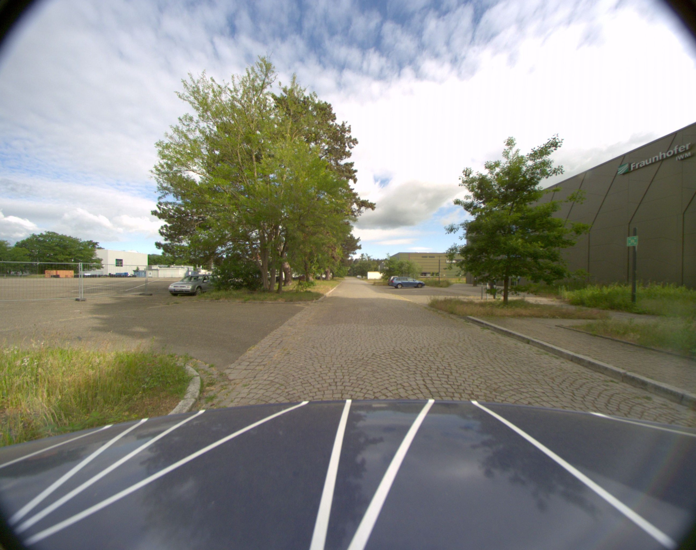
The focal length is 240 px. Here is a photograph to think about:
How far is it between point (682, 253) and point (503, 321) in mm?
15360

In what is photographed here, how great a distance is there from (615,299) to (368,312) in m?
11.7

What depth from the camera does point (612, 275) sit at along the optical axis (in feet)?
58.7

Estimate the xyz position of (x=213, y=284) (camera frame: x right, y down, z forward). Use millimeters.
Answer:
(-9059, 429, 16241)

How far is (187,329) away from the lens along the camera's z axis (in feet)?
23.8

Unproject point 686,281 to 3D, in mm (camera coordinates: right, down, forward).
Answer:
(19229, 189, 13928)

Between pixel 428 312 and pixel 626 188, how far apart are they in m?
18.3

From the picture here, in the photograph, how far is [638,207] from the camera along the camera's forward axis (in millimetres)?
16284

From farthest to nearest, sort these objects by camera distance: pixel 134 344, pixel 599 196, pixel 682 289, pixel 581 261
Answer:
pixel 581 261 > pixel 599 196 > pixel 682 289 > pixel 134 344

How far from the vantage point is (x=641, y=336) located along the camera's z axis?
559 cm

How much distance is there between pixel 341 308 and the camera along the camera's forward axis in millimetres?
12313

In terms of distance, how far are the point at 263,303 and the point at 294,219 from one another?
16.5ft

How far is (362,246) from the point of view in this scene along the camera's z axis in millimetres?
55429

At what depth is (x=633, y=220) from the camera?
1663 cm

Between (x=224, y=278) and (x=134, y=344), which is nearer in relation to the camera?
(x=134, y=344)

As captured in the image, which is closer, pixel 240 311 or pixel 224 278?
pixel 240 311

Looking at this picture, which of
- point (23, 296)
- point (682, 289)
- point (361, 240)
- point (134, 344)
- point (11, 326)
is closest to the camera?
point (134, 344)

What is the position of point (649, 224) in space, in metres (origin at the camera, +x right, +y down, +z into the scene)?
(19.28, -3.42, 15.71)

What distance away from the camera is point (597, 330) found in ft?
21.0

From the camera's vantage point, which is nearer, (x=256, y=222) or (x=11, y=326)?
(x=11, y=326)

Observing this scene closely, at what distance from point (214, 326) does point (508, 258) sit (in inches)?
426

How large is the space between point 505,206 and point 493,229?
1950 millimetres

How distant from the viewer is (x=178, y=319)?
343 inches
